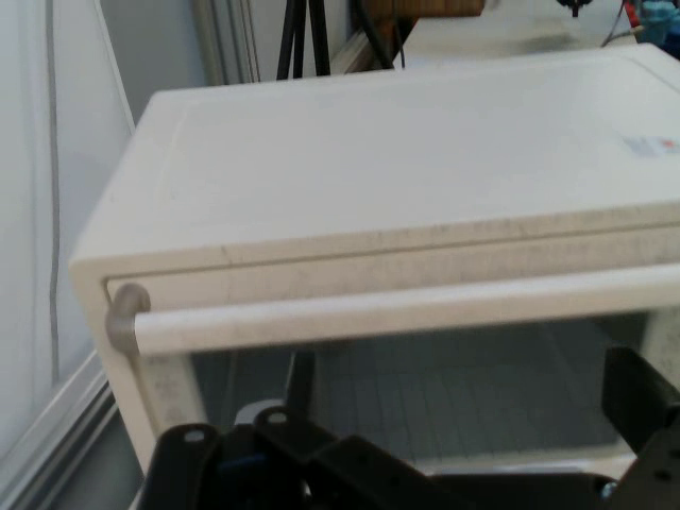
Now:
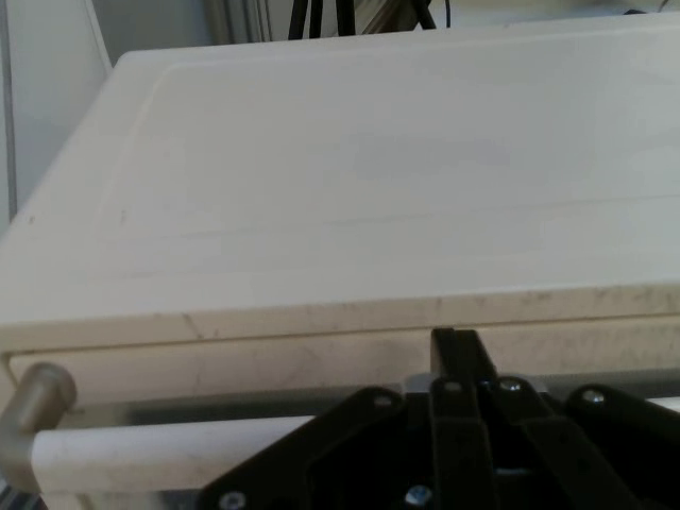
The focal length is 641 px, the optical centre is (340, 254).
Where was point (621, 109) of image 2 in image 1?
[512, 121]
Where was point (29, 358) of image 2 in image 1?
[119, 281]
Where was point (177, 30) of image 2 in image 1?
[181, 79]
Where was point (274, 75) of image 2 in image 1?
[270, 107]
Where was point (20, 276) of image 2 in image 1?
[112, 231]
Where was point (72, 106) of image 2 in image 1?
[100, 142]
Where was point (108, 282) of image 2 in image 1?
[170, 231]
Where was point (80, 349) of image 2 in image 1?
[154, 273]
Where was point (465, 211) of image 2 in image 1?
[400, 185]
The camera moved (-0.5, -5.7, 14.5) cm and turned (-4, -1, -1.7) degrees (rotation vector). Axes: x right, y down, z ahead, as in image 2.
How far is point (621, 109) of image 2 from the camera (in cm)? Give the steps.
In image 1: (512, 121)
Lens distortion: small
Corrected for the turn = (512, 121) rotated by (4, 1, 1.7) degrees = (532, 78)
Shift in x = 532 − 621 = -89 px
Pixels from centre = 532 − 340 = 192 px
Depth = (focal length × move right − pixels from centre × move ahead) ÷ shift = (641 × (-0.5) − 192 × 14.5) ÷ (-89) = (-320.5 − 2784) ÷ (-89) = -3104.5 ÷ (-89) = 34.9 cm
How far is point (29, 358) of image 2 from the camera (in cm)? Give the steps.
In image 1: (119, 281)
Lens distortion: small
Corrected for the turn = (119, 281) rotated by (4, 1, 1.7) degrees = (131, 230)
Shift in y = 230 − 358 = -128 px
Pixels from centre = 230 − 254 = -24 px
Depth = (focal length × move down − pixels from centre × move ahead) ÷ shift = (641 × (-5.7) − (-24) × 14.5) ÷ (-128) = (-3653.7 − (-348)) ÷ (-128) = -3305.7 ÷ (-128) = 25.8 cm
